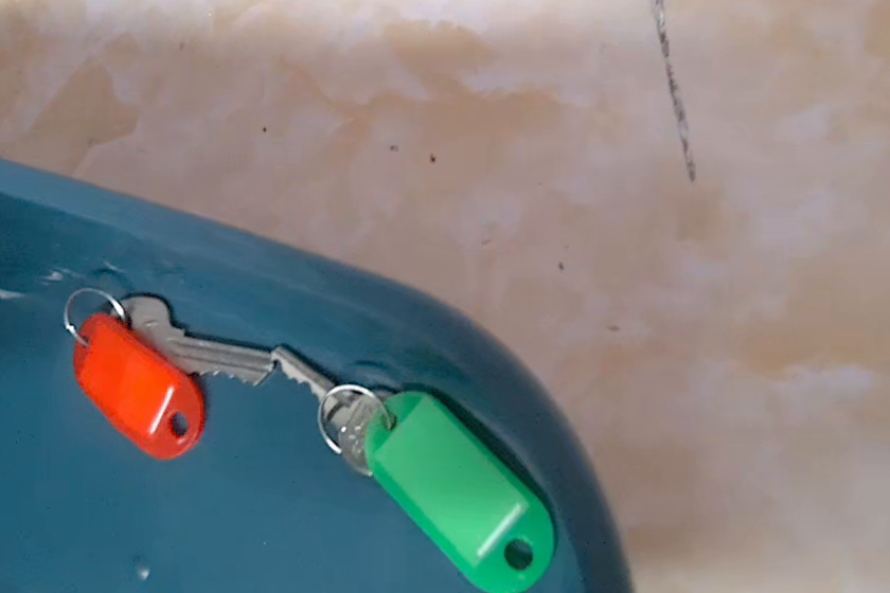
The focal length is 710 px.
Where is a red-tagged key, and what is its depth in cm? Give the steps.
Pixel: (146, 396)
Opposite edges: (108, 419), (162, 356)
Apparent size = sqrt((162 - 108)^2 + (419 - 356)^2) = 83 px
Physical size: about 2.3 cm
Depth = focal length * physical size / apparent size = 710 * 2.3 / 83 = 19.7 cm
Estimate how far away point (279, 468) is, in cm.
17.8
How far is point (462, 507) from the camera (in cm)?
15.4
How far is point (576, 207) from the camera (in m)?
0.16
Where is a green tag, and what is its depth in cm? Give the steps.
Pixel: (442, 475)
Opposite edges: (422, 529), (497, 457)
Apparent size = sqrt((497 - 422)^2 + (529 - 457)^2) = 104 px
Physical size: about 2.2 cm
Depth = focal length * physical size / apparent size = 710 * 2.2 / 104 = 15.0 cm
